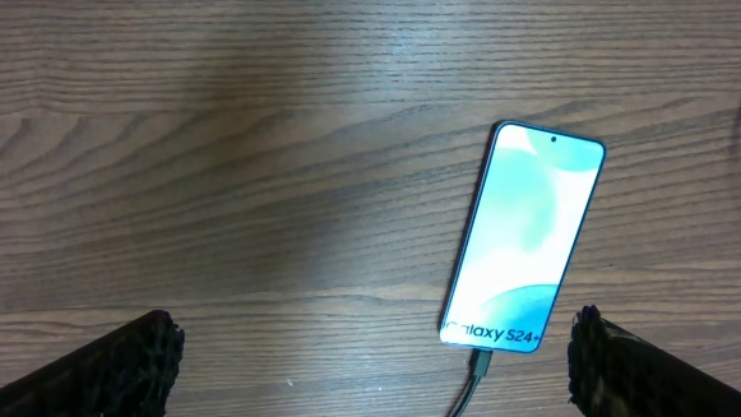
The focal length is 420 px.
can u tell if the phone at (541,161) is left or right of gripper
right
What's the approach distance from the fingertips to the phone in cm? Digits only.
17.1
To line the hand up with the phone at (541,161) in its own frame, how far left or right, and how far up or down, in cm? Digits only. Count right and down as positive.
10.2, 2.7
